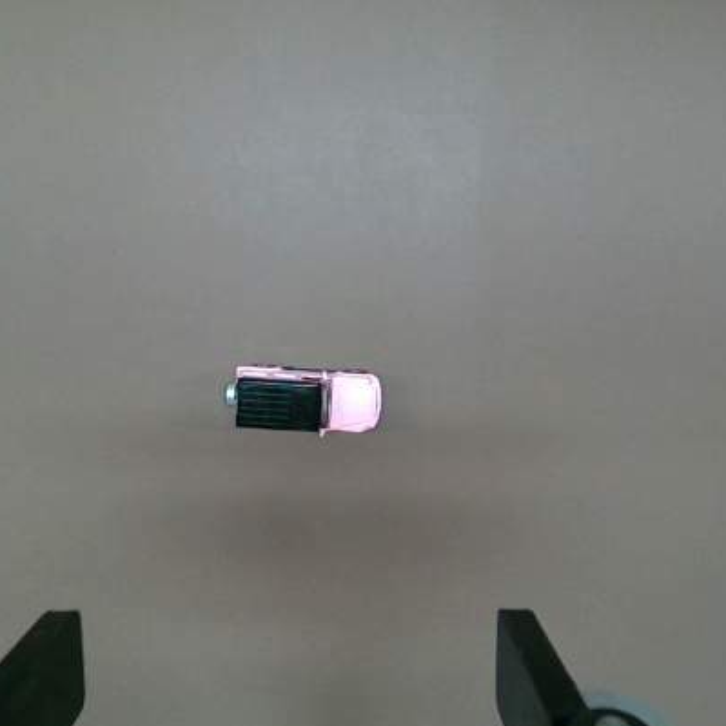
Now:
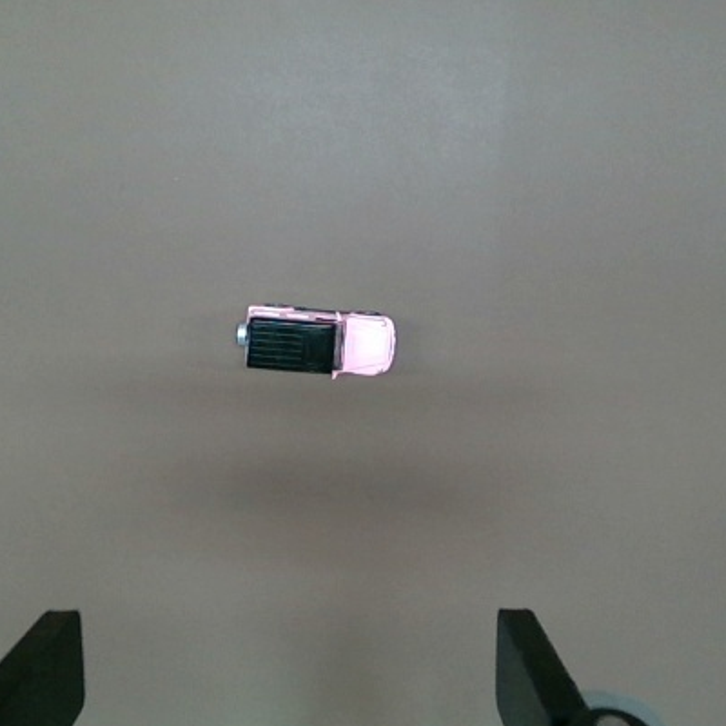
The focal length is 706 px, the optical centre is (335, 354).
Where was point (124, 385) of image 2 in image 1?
[116, 446]
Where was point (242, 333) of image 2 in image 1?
[231, 393]
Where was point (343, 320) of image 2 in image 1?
[330, 379]
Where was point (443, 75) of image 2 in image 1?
[421, 142]
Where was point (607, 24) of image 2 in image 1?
[575, 91]
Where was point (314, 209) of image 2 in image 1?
[300, 271]
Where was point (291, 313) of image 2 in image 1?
[278, 372]
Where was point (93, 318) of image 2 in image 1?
[86, 380]
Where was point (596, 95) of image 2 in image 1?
[568, 157]
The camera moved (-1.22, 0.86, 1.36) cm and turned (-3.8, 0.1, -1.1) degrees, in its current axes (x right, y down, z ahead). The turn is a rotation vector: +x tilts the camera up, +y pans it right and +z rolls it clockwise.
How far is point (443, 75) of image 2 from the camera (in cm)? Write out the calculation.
Same point in image 1: (421, 142)
Lens distortion: small
With the camera's turn undone = (421, 142) rotated by (3.8, -0.1, 1.1) degrees = (426, 92)
Shift in x = 426 - 443 = -17 px
Pixels from centre = 426 - 335 = 91 px
Depth = (focal length · move right - pixels from centre · move ahead) / shift = (706 · (-1.22) - 91 · 1.36) / (-17) = (-861.32 - 123.76) / (-17) = -985.08 / (-17) = 57.9 cm
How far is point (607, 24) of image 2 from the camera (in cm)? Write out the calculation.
Same point in image 1: (575, 91)
Lens distortion: small
With the camera's turn undone = (575, 91) rotated by (3.8, -0.1, 1.1) degrees = (586, 41)
Shift in x = 586 - 607 = -21 px
Pixels from centre = 586 - 335 = 251 px
Depth = (focal length · move right - pixels from centre · move ahead) / shift = (706 · (-1.22) - 251 · 1.36) / (-21) = (-861.32 - 341.36) / (-21) = -1202.68 / (-21) = 57.3 cm
